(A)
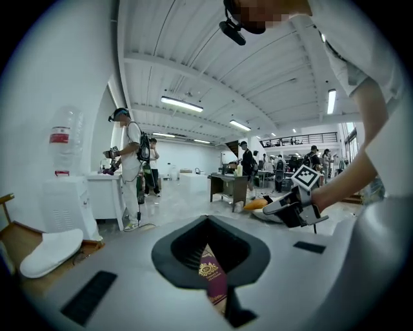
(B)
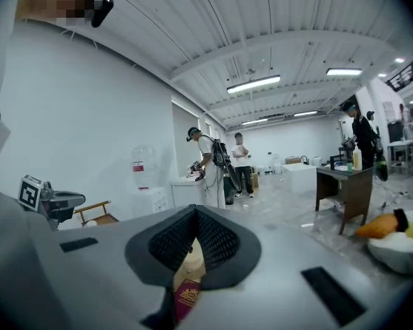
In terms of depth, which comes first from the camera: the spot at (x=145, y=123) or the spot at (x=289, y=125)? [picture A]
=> the spot at (x=289, y=125)
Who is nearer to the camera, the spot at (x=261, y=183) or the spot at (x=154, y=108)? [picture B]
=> the spot at (x=154, y=108)
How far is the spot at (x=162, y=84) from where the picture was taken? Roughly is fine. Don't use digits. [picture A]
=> one hundred ninety-seven centimetres
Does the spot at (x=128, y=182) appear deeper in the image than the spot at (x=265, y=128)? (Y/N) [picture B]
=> N
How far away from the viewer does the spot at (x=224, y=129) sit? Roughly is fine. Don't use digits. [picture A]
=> four hundred seventy-nine centimetres
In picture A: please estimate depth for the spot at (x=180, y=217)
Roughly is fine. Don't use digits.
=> one hundred sixty-eight centimetres
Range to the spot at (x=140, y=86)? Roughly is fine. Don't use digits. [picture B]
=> one hundred forty-one centimetres
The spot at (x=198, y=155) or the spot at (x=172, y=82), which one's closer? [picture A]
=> the spot at (x=172, y=82)
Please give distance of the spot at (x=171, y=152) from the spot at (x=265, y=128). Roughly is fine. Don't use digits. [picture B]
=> four hundred ninety-two centimetres
